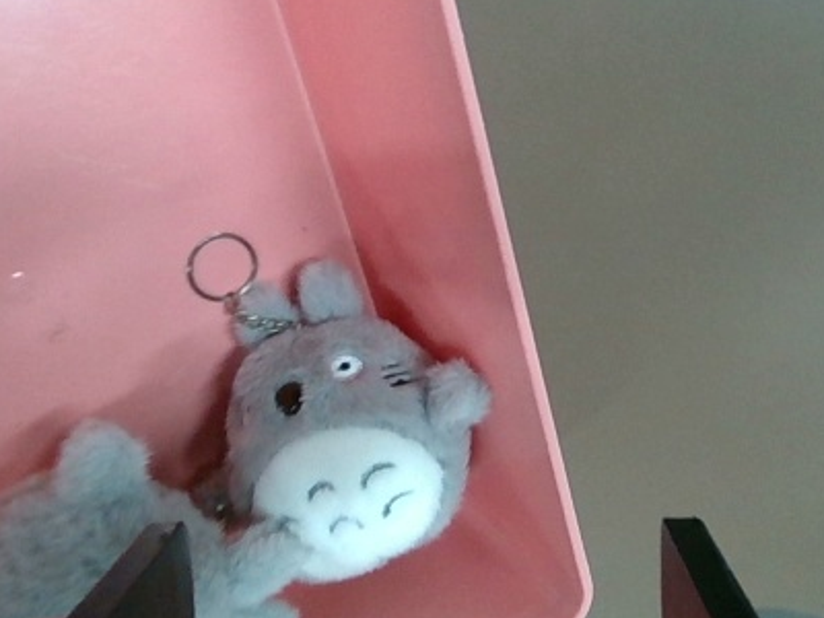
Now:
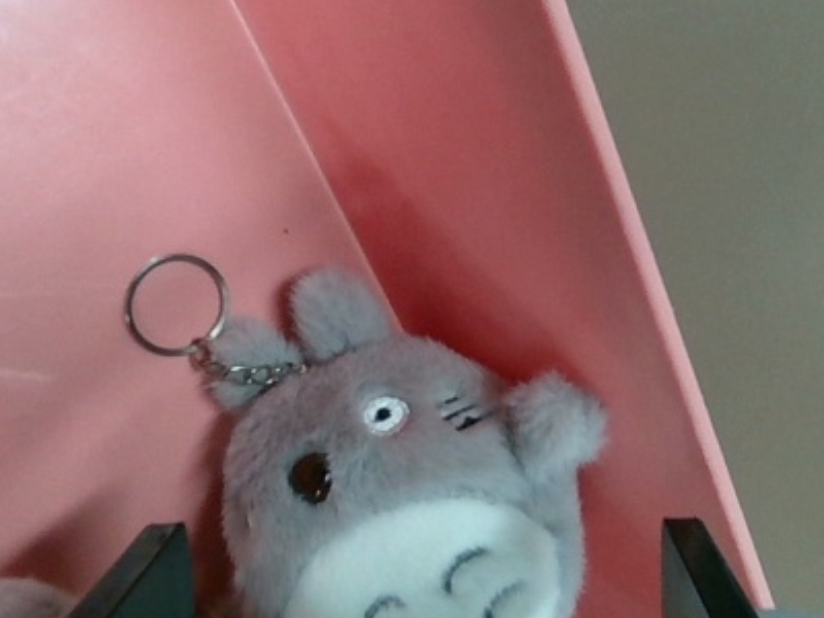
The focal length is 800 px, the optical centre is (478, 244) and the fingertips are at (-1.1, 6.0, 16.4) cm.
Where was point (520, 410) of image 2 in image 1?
[433, 380]
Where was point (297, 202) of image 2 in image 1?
[314, 207]
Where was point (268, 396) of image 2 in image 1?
[272, 340]
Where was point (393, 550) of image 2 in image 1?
[332, 454]
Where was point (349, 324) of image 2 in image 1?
[335, 301]
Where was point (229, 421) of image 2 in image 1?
[243, 352]
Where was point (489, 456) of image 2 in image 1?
[407, 406]
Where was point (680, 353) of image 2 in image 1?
[534, 362]
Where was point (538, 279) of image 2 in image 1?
[460, 297]
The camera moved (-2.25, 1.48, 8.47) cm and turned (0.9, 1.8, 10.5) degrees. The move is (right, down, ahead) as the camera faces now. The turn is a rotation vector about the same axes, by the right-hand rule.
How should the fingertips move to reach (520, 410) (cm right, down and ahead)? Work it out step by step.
Match in image 1: (433, 380)
Lens distortion: small
Without the rotation = (433, 380) rotated by (-0.9, -1.8, -10.5) degrees = (435, 401)
Shift in x = 435 - 520 = -85 px
Pixels from centre = 435 - 478 = -43 px
Depth = (focal length * move right - pixels from centre * move ahead) / shift = (800 * (-2.25) - (-43) * 8.47) / (-85) = (-1800 - (-364.21)) / (-85) = -1435.79 / (-85) = 16.9 cm
Right of the camera = (x - centre x) * depth / focal length = (520 - 478) * 16.9 / 800 = 0.9 cm
Down from the camera = (y - centre y) * depth / focal length = (410 - 244) * 16.9 / 800 = 3.5 cm
From the fingertips = (right, down, depth) - fingertips = (0.9, 3.5, 16.9) - (-1.1, 6.0, 16.4) = (2.0, -2.5, 0.5) cm
Between the fingers? no
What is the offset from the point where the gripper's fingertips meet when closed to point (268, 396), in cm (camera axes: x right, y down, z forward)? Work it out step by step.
Match in image 1: (272, 340)
Lens distortion: small
Without the rotation = (272, 340) rotated by (-0.9, -1.8, -10.5) degrees = (267, 392)
Shift in y = 392 - 396 = -4 px, too small to triangulate
Depth ≈ 18.6 cm
Right of the camera = (x - centre x) * depth / focal length = (268 - 478) * 18.6 / 800 = -4.9 cm
Down from the camera = (y - centre y) * depth / focal length = (396 - 244) * 18.6 / 800 = 3.5 cm
From the fingertips = (right, down, depth) - fingertips = (-4.9, 3.5, 18.6) - (-1.1, 6.0, 16.4) = (-3.8, -2.5, 2.2) cm
Between the fingers? no
